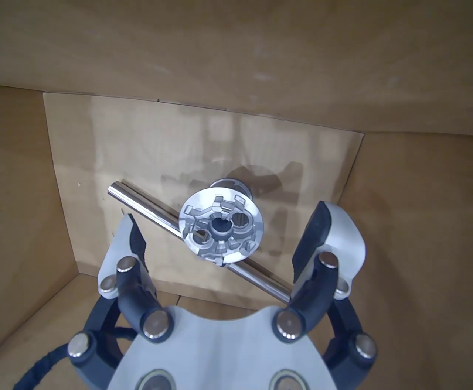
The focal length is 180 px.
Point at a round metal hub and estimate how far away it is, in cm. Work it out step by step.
Location: (221, 231)
Endpoints: (203, 189), (239, 261)
Apparent span = √((239 − 203)² + (261 − 189)²) = 80 px
True span ≈ 5.6 cm
Distance from the camera = focal length × true span ÷ apparent span = 180 × 5.6 ÷ 80 = 12.6 cm
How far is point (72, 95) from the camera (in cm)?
15.6
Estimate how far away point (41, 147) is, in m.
0.16
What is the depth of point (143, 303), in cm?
6.5
